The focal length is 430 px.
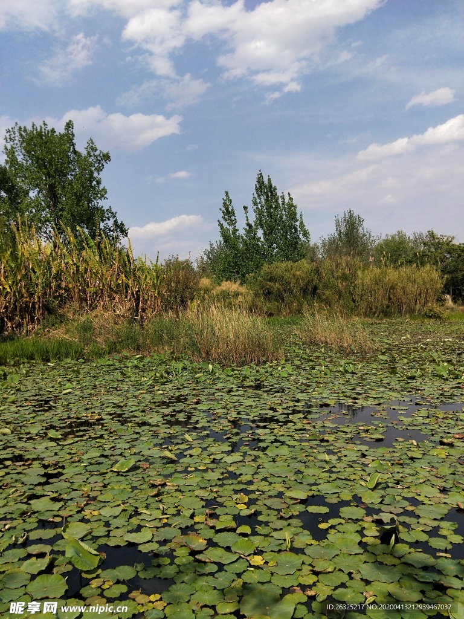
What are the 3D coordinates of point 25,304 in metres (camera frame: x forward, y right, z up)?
(11.68, -5.59, 0.12)

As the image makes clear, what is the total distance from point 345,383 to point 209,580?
4743 millimetres

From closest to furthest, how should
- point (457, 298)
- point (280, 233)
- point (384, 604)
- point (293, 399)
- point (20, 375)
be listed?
point (384, 604), point (293, 399), point (20, 375), point (457, 298), point (280, 233)

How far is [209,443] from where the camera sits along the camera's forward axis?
4.33 meters

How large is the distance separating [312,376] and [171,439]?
335cm

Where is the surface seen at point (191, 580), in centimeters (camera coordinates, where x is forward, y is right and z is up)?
(230, -21, -144)

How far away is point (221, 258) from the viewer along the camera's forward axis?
29141 millimetres

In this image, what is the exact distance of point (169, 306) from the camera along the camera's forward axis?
12969mm

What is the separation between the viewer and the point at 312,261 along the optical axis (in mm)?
22516

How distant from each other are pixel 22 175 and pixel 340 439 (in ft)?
101

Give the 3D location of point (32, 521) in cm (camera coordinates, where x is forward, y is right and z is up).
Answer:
(294, -136, -145)

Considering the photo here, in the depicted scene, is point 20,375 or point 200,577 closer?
point 200,577

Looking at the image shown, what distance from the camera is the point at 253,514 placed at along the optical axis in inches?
118

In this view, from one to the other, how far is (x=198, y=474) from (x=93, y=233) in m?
28.4

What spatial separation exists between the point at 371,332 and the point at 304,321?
6.87 ft

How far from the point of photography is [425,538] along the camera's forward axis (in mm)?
2617

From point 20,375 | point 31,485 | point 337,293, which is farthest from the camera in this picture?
point 337,293

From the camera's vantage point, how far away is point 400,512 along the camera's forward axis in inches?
116

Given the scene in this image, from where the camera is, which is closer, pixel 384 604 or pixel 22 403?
pixel 384 604

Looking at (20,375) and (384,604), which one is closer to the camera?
(384,604)

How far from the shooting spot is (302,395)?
6086 millimetres

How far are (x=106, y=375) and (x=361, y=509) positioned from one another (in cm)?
574

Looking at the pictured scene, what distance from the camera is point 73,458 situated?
159 inches
